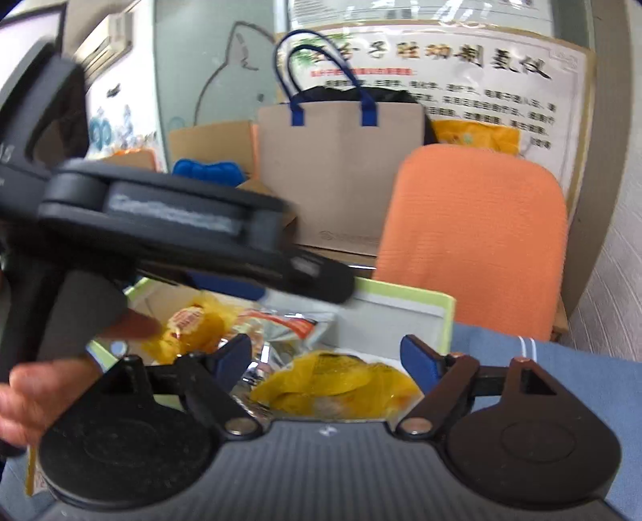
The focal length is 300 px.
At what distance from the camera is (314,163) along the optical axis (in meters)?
0.70

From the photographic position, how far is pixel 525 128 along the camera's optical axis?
62.2 cm

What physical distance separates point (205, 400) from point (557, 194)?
60.1 cm

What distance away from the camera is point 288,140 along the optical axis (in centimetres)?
69.8

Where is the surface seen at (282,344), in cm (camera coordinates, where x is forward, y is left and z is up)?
(23.6, 3.8, -6.1)

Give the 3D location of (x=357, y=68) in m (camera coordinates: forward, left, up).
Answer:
(0.756, -0.086, 0.610)

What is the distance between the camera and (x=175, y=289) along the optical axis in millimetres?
300

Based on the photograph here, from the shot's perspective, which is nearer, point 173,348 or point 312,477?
point 312,477

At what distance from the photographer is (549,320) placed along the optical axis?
1.500ft

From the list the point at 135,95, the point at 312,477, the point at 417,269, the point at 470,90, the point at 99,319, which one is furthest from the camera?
the point at 135,95

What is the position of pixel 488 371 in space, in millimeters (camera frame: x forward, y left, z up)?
(83, -52, -33)

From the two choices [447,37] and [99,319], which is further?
[447,37]

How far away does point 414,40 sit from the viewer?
0.63 meters

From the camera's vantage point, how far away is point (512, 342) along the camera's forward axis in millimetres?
276

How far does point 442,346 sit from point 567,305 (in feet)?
3.19

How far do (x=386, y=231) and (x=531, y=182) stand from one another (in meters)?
0.30

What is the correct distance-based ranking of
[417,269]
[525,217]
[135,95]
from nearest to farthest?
[525,217] → [417,269] → [135,95]

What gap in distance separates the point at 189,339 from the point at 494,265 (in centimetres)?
50.6

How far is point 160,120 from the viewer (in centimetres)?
125.8

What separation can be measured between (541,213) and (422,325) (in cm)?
39.5

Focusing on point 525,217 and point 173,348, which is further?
point 525,217

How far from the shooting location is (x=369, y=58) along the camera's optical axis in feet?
2.36

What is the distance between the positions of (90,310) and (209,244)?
7.6cm
